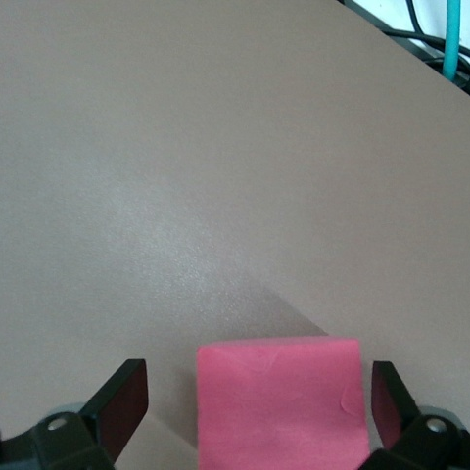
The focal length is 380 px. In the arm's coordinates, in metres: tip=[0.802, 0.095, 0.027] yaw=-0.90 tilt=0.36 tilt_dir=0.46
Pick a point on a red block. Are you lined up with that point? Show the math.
Red block: at (280, 401)
Spot straight below the gripper: (259, 382)
Offset right in the picture ≈ 0.007 m
Offset up in the picture ≈ -0.004 m
Picture right, in the arm's axes = (cos(yaw), sin(yaw)) = (cos(-0.90), sin(-0.90)) = (0.622, -0.783)
Picture up, in the arm's axes = (-sin(yaw), cos(yaw)) = (0.783, 0.622)
Move = offset right × picture right + offset up × picture up = 0.007 × (0.622, -0.783) + (-0.004) × (0.783, 0.622) = (0.001, -0.008) m
Goal = tip + move = (0.802, 0.095) + (0.001, -0.008) = (0.803, 0.087) m
Distance to move = √(0.001² + (-0.008)²) = 0.008 m
Lined up (within 0.02 m)? 0.008 < 0.02, so yes
